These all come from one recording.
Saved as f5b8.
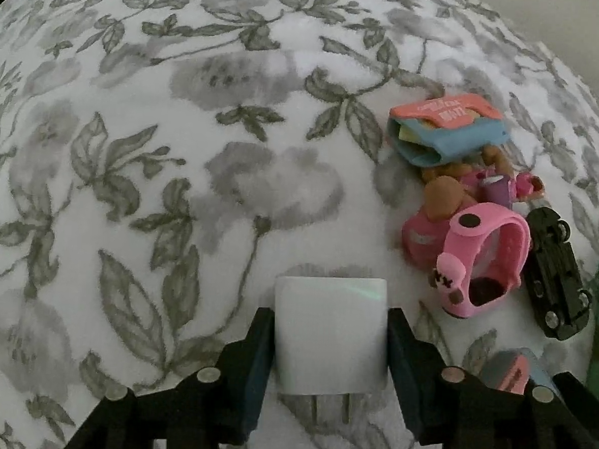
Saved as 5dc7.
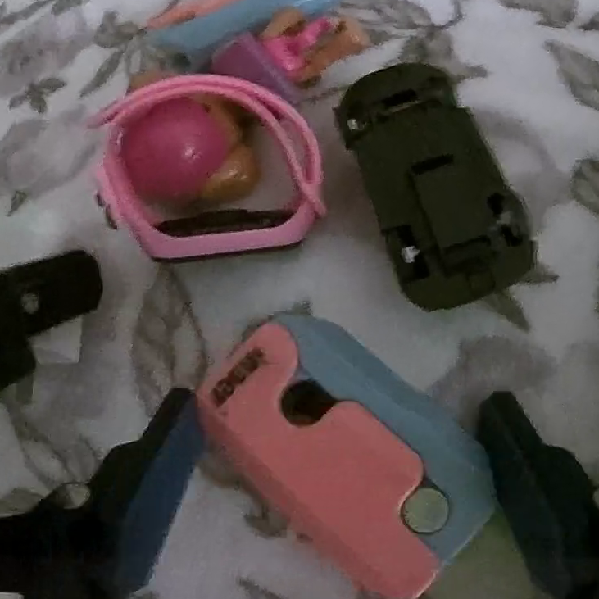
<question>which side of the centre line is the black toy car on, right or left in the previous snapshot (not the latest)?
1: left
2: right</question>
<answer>2: right</answer>
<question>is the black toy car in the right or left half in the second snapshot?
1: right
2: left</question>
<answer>1: right</answer>
